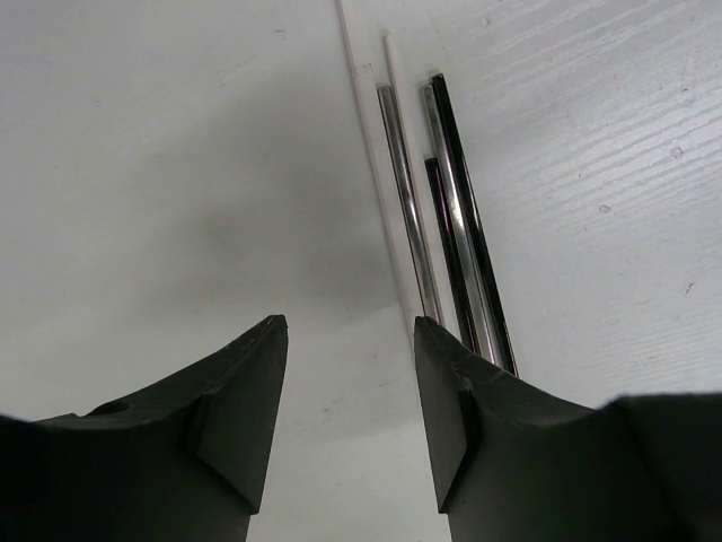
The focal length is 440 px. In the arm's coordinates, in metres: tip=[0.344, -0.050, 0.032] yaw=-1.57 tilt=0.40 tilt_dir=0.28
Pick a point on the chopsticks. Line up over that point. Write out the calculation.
Chopsticks: pixel (446, 226)
Where the gripper would land: (354, 296)
Gap right in the image ≈ 0.032 m
Gap up in the image ≈ 0.030 m
Image right, in the arm's axes = (cos(yaw), sin(yaw)) = (cos(-1.57), sin(-1.57)) = (0.001, -1.000)
Image up, in the arm's axes = (-sin(yaw), cos(yaw)) = (1.000, 0.001)
Move = gap right × image right + gap up × image up = 0.032 × (0.001, -1.000) + 0.030 × (1.000, 0.001) = (0.030, -0.032) m
New position = tip + move = (0.344, -0.050) + (0.030, -0.032) = (0.374, -0.082) m
Length of the move = √(0.030² + (-0.032)²) = 0.044 m
Lined up to begin with (within 0.02 m)? 0.044 ≥ 0.02, so no
